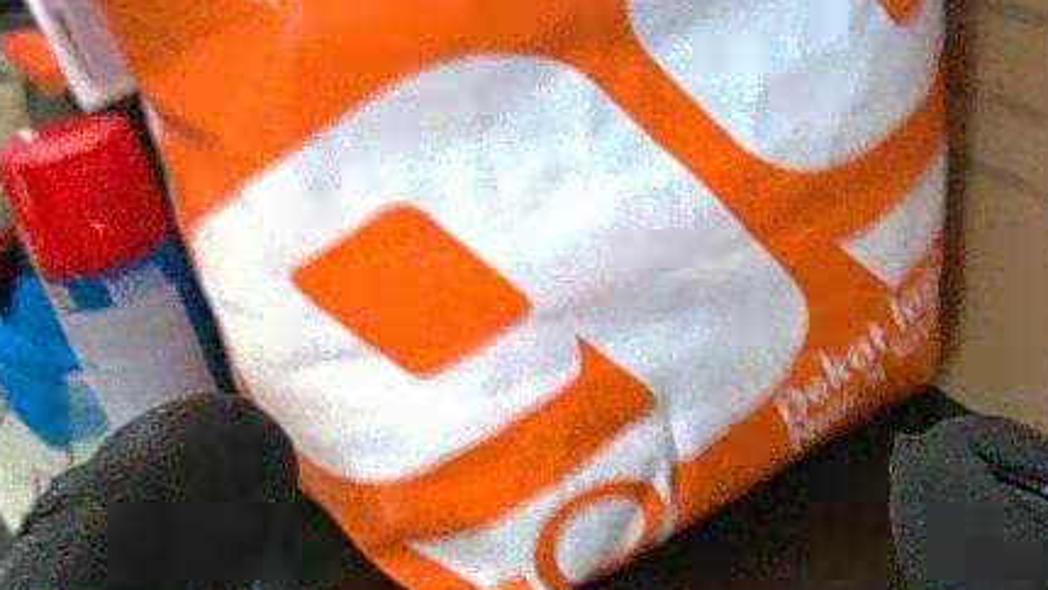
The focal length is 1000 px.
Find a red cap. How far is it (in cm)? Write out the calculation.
Location: (76, 176)
Endpoints: (56, 122), (112, 270)
Apparent size = √((112 − 56)² + (270 − 122)²) = 158 px
Actual size ≈ 6.4 cm
Depth = focal length × actual size / apparent size = 1000 × 6.4 / 158 = 40.5 cm
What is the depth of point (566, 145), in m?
0.30
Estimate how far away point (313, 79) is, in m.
0.28
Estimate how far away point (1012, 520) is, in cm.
8.0
